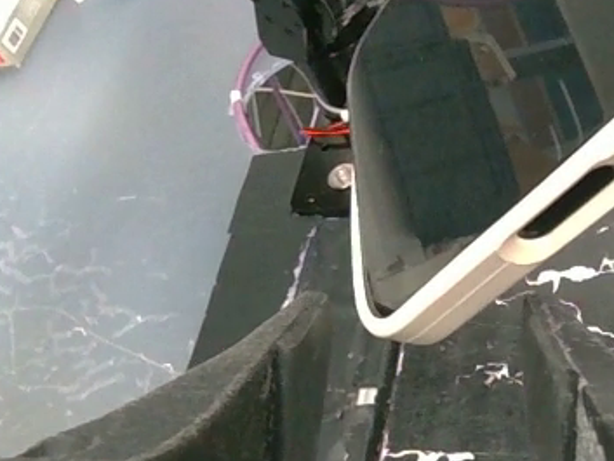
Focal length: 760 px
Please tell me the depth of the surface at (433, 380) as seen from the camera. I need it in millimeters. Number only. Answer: 367
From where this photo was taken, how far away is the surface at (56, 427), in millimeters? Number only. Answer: 464
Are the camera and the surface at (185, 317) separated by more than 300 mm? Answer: Yes.
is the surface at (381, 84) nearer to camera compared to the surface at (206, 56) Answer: Yes.
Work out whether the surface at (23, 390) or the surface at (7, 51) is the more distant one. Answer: surface at (7, 51)
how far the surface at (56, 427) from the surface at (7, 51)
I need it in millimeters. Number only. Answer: 409
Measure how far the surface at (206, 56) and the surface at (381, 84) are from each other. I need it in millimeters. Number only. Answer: 498
